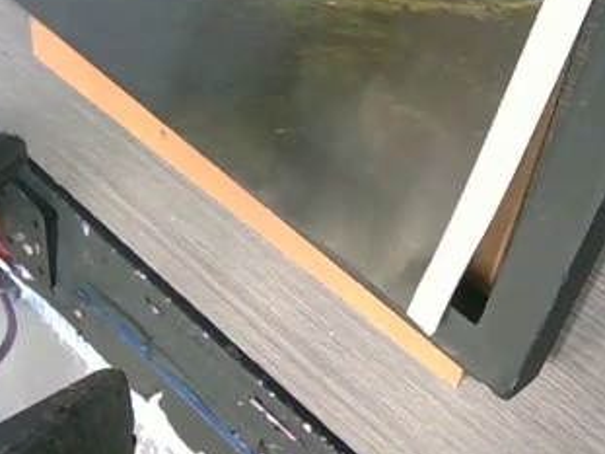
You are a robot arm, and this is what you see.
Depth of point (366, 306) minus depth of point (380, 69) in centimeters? 7.0 cm.
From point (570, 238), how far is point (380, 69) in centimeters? 8.6 cm.
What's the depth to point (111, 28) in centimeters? 37.0 cm.
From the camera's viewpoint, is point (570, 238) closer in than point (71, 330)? Yes.
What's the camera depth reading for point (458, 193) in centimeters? 26.4 cm.
